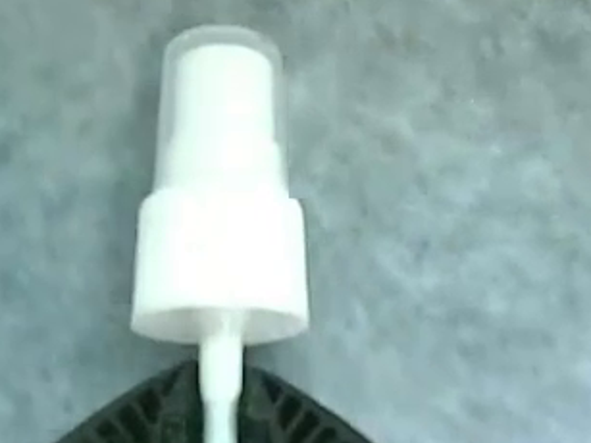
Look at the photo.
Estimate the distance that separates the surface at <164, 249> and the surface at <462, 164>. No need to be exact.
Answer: As the crow flies, the surface at <164, 249> to the surface at <462, 164> is 5 cm.
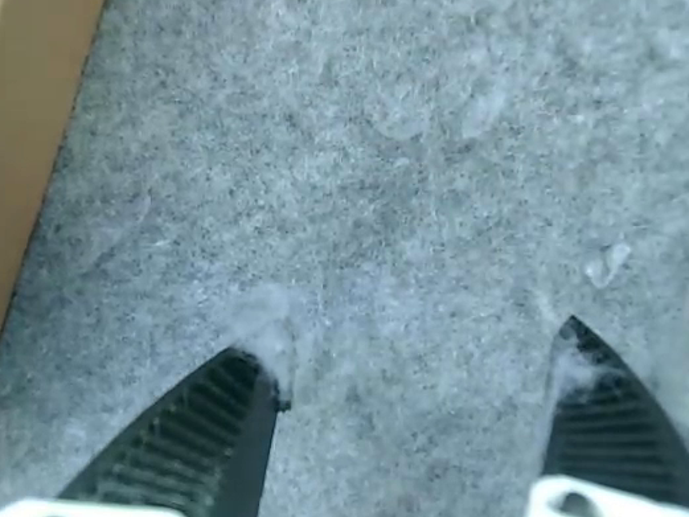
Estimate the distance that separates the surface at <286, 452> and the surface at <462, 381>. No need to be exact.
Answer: As the crow flies, the surface at <286, 452> to the surface at <462, 381> is 5 cm.
